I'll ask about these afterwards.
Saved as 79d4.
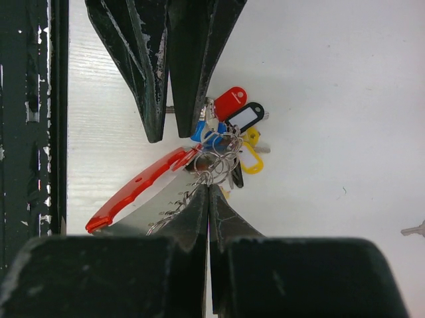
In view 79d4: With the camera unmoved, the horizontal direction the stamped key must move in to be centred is left.
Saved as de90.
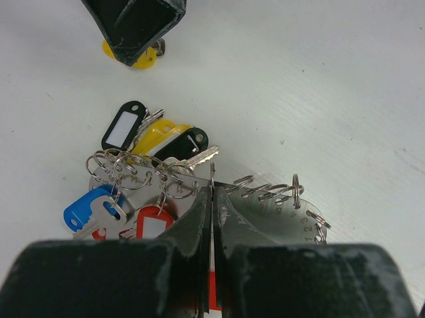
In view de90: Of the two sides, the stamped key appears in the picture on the left.
